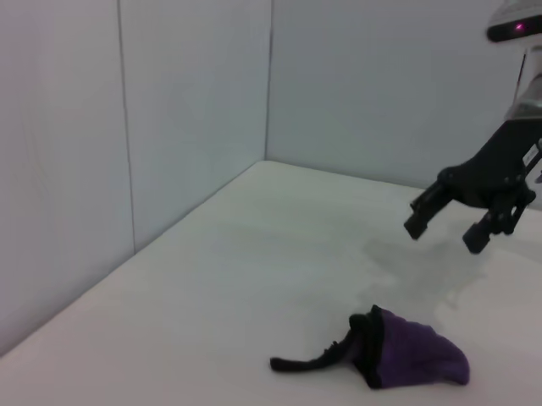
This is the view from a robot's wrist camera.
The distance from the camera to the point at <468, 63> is 77.8 cm.
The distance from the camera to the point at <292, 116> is 91.0 cm.
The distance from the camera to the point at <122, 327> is 50.6 cm.
